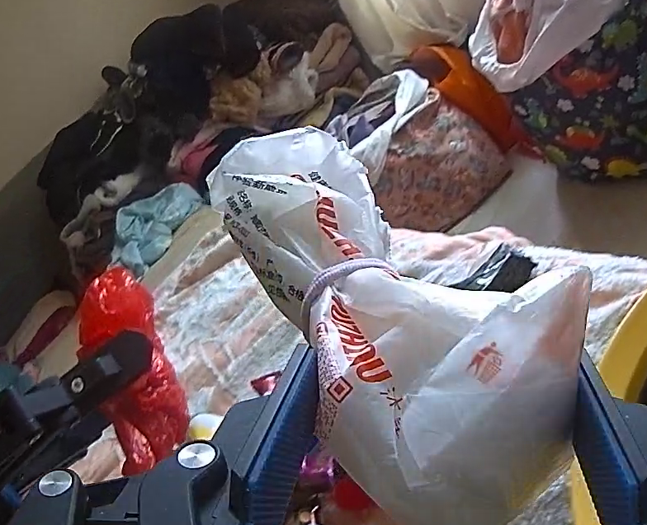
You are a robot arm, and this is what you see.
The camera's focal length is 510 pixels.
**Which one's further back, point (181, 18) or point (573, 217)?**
Point (181, 18).

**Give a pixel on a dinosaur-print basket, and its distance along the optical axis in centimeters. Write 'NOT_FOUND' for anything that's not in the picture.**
(618, 104), 90.5 centimetres

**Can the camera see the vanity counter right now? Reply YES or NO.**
NO.

